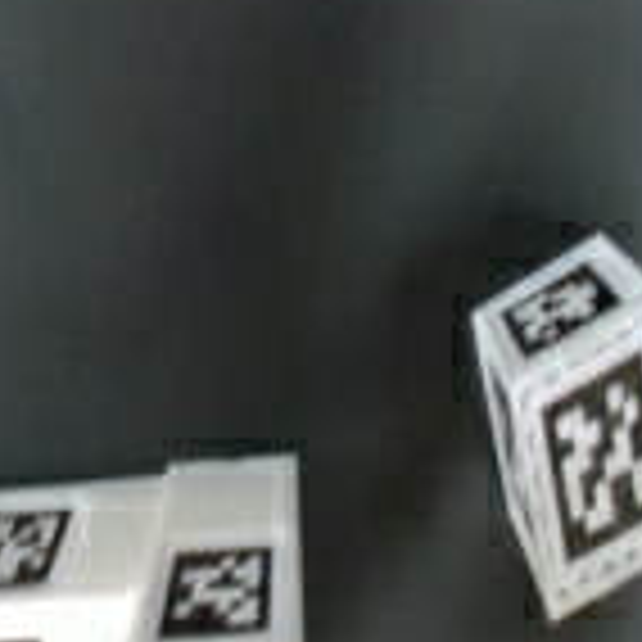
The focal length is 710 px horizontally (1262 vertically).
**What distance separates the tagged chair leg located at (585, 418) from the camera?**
13.6cm

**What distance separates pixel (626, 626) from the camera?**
17.6cm

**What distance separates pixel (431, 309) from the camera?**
16.3cm

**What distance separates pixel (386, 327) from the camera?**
16.3cm

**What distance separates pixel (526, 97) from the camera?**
15.7cm

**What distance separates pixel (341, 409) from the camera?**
16.6cm

